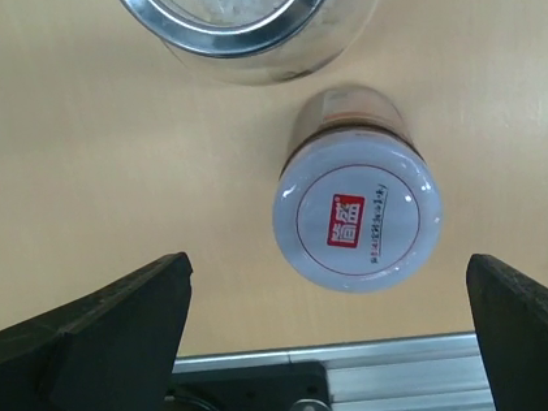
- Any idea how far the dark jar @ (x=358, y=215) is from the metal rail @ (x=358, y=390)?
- 19.9 centimetres
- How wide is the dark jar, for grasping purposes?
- 5.9 centimetres
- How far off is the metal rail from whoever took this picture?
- 34.3 centimetres
